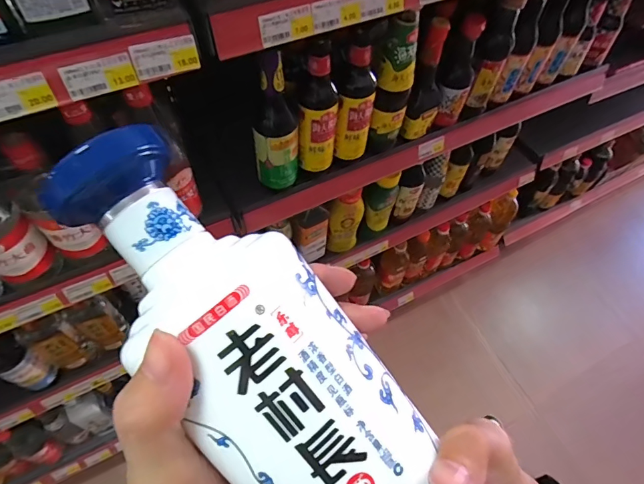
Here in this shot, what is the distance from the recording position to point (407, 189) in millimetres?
942

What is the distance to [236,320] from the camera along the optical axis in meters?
0.151

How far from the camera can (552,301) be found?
5.034 feet

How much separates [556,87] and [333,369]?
0.958 m

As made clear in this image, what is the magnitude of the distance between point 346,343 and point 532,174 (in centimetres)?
118.3

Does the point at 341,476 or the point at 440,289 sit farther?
the point at 440,289

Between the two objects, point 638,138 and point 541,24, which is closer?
point 541,24

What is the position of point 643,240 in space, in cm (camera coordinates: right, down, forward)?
(119.0, -0.6, 156.5)

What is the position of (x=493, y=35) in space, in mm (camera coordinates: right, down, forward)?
(268, -323, 662)

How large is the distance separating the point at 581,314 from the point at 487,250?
495 mm

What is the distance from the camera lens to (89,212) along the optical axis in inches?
6.39

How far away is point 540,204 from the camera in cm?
141.3

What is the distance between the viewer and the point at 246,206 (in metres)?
0.688

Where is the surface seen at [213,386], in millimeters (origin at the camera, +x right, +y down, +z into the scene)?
(-38, 51, 149)

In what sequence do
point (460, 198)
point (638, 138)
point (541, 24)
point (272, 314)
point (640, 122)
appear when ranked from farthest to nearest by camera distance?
1. point (638, 138)
2. point (640, 122)
3. point (460, 198)
4. point (541, 24)
5. point (272, 314)

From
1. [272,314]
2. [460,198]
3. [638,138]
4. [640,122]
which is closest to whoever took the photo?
[272,314]

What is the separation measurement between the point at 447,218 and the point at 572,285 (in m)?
0.705

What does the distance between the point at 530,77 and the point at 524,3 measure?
189 millimetres

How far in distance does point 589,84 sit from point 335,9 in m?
0.740

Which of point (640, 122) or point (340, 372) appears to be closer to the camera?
point (340, 372)

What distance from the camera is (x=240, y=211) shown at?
68.5cm

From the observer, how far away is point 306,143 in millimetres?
643

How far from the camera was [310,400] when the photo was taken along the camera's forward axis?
0.156 metres
